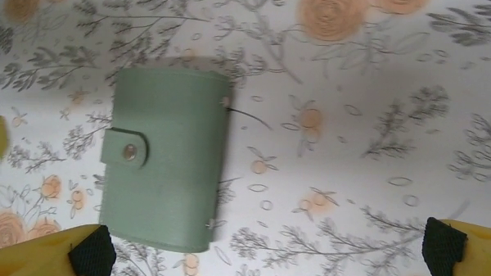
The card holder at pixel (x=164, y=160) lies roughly 110 mm from the fingertips.
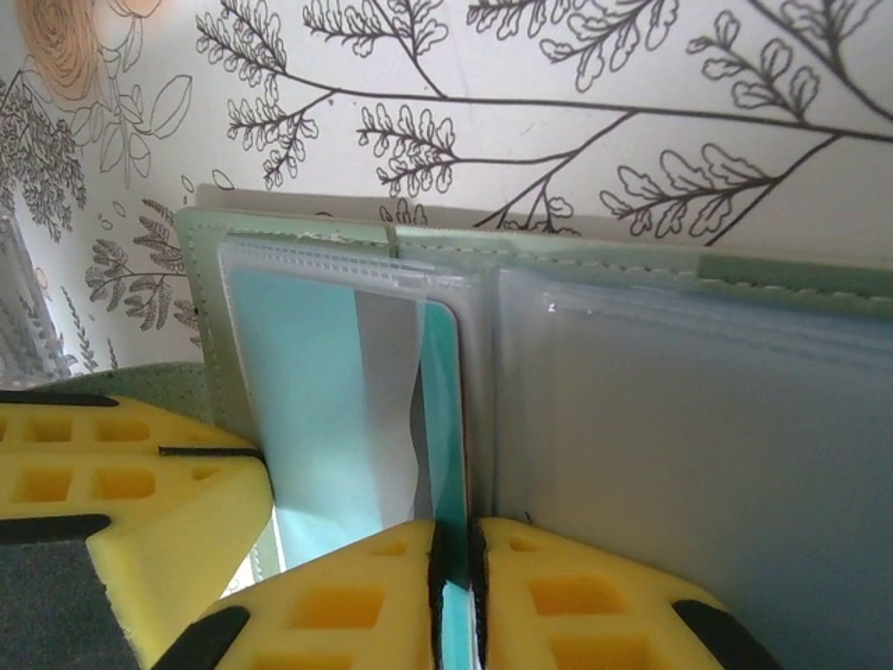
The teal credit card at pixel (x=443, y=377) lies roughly 32 mm from the fingertips.
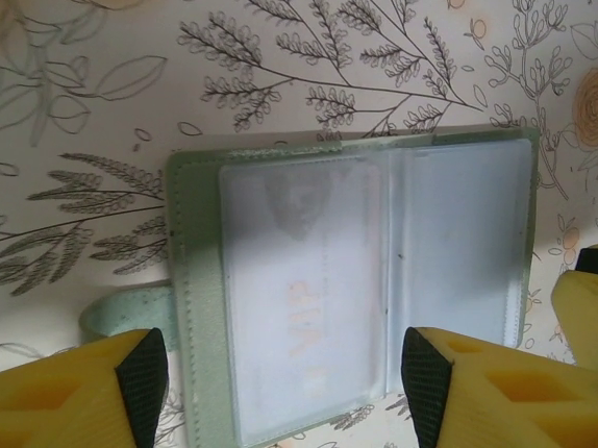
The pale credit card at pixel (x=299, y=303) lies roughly 42 mm from the fingertips.
